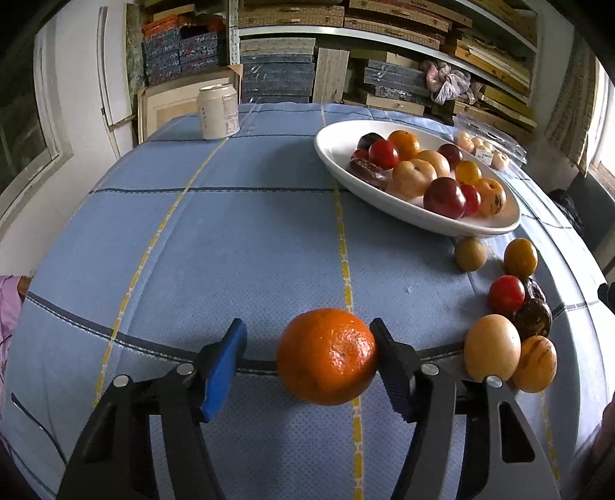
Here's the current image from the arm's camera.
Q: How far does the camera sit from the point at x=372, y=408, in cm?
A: 10.2 cm
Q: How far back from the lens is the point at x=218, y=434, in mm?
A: 89 mm
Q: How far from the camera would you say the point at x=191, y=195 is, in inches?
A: 8.3 in
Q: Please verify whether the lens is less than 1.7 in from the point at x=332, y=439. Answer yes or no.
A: no
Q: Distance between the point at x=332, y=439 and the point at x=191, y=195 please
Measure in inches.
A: 9.2 in
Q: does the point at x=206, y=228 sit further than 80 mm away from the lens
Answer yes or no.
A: yes
